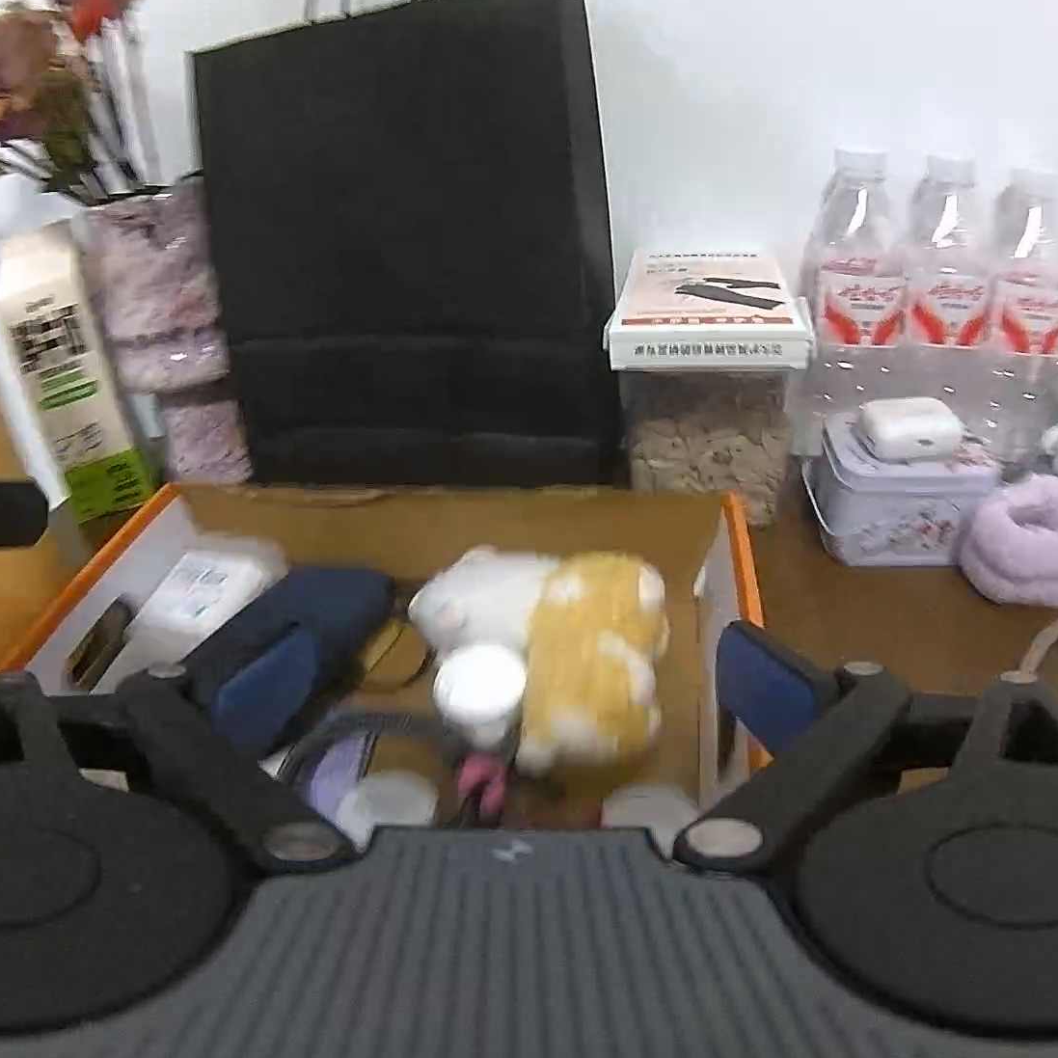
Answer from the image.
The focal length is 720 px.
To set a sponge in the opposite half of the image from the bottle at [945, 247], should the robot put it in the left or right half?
left
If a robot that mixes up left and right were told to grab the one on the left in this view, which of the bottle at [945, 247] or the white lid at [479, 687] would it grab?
the bottle
